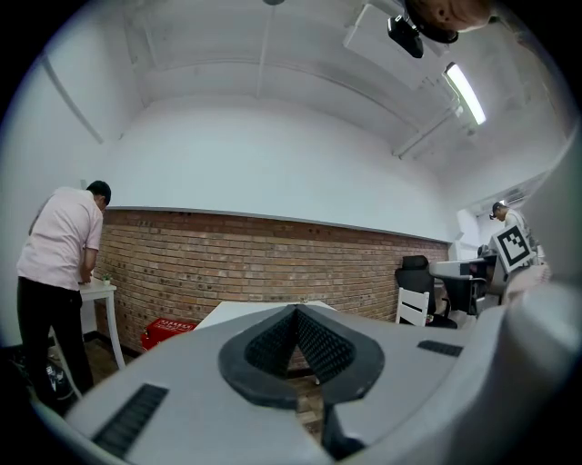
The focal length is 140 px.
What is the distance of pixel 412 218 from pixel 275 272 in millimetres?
1875

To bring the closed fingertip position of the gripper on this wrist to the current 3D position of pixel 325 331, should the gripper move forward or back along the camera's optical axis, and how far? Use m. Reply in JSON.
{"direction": "back", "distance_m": 0.039}

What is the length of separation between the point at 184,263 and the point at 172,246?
18.4cm

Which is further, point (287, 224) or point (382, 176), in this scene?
point (382, 176)

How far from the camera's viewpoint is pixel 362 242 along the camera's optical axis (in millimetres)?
1348

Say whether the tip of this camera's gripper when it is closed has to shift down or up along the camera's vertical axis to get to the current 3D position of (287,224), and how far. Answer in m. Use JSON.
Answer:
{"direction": "up", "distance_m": 0.132}

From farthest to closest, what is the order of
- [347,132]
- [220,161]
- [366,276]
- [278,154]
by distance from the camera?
[347,132] → [366,276] → [278,154] → [220,161]

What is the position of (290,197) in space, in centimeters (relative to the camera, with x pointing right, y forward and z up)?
(-1.4, 110.5, 29.9)

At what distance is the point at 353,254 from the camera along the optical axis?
128.7 cm

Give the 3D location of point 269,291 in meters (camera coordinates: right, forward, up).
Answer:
(-0.179, 1.034, -0.457)

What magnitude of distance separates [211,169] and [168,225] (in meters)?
0.61

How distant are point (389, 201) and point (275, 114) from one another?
1700mm

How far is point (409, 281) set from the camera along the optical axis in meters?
1.18

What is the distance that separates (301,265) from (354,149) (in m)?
1.54

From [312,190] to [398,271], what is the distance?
4.461 ft

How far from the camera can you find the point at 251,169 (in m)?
1.08

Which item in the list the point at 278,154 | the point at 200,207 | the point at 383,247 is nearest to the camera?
the point at 200,207

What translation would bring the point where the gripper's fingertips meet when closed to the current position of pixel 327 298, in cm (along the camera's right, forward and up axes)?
(30.7, 101.7, -52.0)

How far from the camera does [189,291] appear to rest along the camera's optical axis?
87.8cm

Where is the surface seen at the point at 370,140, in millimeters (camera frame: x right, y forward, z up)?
(1169, 1648, 1400)

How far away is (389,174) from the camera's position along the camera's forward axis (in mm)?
1558

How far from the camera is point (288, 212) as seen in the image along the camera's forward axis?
1.07 metres

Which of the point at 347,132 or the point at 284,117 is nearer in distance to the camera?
the point at 284,117

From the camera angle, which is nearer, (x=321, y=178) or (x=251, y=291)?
(x=251, y=291)

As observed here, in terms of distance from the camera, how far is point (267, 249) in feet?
3.63

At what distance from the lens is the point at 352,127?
5.274 feet

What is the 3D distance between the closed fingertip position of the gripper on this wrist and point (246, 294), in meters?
1.04
